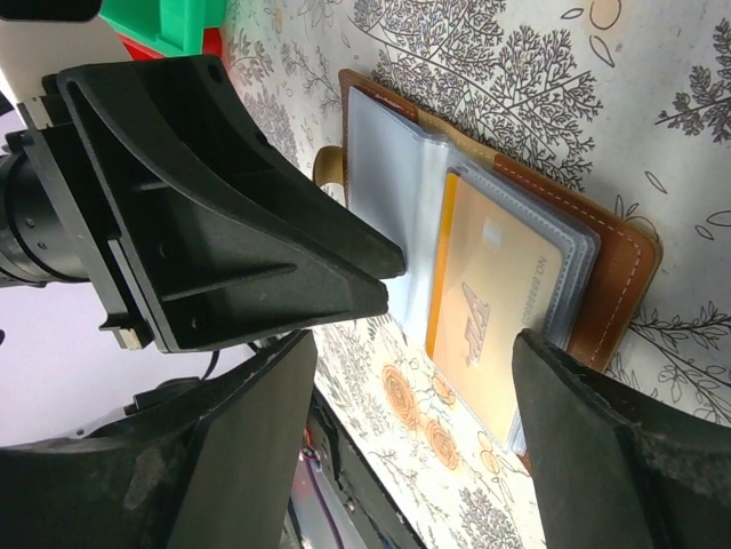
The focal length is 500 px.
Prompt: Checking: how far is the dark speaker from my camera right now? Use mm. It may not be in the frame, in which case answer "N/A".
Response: N/A

Prompt: What is the direct line distance between the point at (659, 308) and the point at (490, 248)? Use mm.
Response: approximately 52 mm

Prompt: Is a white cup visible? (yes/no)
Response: no

Prompt: camera to the orange credit card distance pls
Use mm. It may not be in the frame, in which case answer "N/A".
Response: approximately 157 mm

